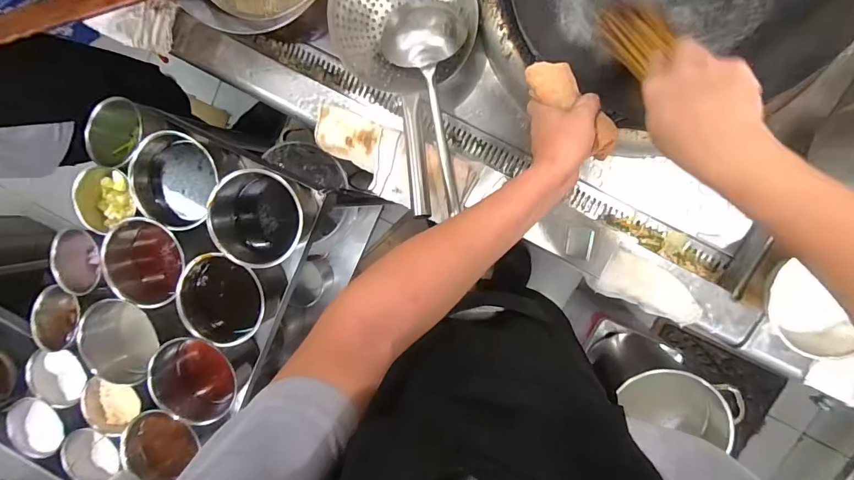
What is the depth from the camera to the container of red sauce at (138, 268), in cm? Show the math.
Edges: (142, 218), (142, 308)
Real span across the line of sight ≈ 16.8 cm
Span in the image = 308 − 218 = 90 px
Focal length ≈ 420 px
Distance = focal length × real span ÷ span in the image = 420 × 16.8 ÷ 90 = 78.4 cm
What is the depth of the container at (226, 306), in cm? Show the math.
Edges: (221, 253), (221, 348)
Real span across the line of sight ≈ 17.0 cm
Span in the image = 348 − 253 = 95 px
Distance = focal length × real span ÷ span in the image = 420 × 17.0 ÷ 95 = 75.2 cm
